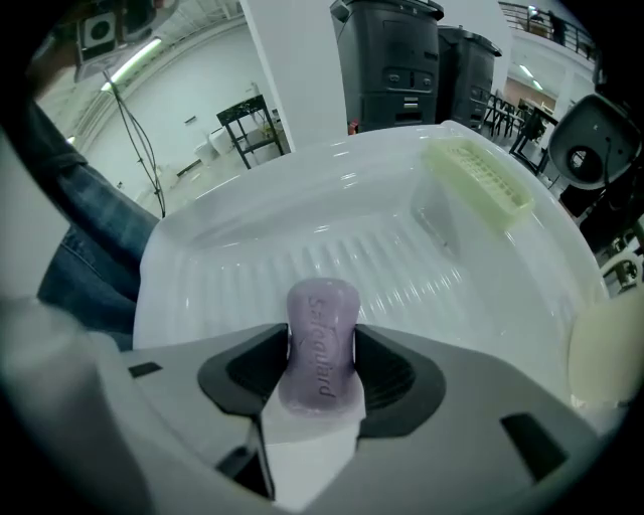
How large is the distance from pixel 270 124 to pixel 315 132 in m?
1.37

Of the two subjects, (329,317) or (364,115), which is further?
(364,115)

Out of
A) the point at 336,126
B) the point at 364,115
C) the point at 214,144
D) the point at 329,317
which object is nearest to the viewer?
the point at 329,317

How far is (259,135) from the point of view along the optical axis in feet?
5.27

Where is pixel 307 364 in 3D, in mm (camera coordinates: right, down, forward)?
(-8, 67, 79)

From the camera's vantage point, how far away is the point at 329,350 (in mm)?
80

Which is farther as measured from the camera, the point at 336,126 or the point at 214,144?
the point at 214,144

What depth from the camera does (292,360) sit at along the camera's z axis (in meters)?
0.08

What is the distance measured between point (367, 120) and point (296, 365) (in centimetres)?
102.2

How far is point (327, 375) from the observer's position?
7.6 centimetres

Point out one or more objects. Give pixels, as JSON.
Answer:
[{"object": "pale yellow soap dish", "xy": [478, 180]}, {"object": "white sink", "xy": [251, 250]}]

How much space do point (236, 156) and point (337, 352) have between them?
3.28 metres

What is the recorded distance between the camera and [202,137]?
2179 millimetres

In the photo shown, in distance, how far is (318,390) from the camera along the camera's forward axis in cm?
7.1

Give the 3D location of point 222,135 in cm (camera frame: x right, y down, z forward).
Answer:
(-190.7, -231.8, 220.1)

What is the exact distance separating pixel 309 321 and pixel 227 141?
372.5 cm

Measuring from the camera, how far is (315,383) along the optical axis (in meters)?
0.07

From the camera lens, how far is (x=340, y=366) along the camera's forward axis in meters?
0.08
